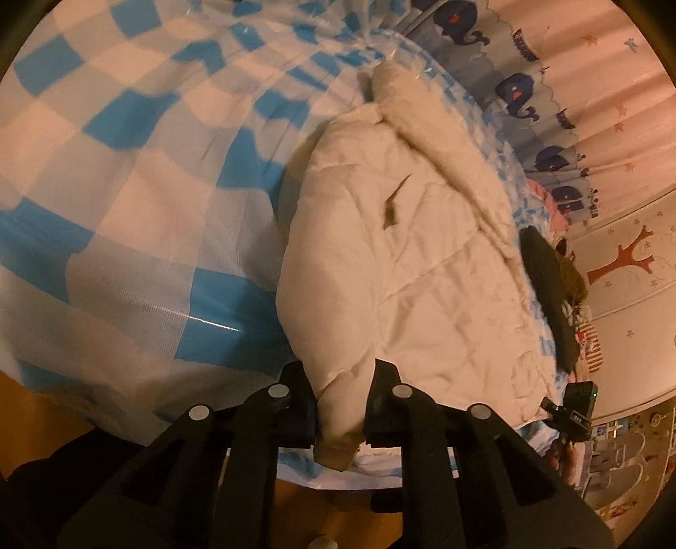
[request] What depth would a depth sensor at the camera report for the spot at [395, 124] (centimeters)?
[reply] 29.9
[request] Find the depth of the sleeve @ [427, 127]. [centimeters]
[reply] 32.5
[request] What's the camera depth reading for the cream quilted padded jacket @ [406, 262] (centimeters)?
[reply] 22.6
[request] Which one is more distant from the lens: the spot at [346, 127] or the spot at [244, 119]?
[reply] spot at [346, 127]
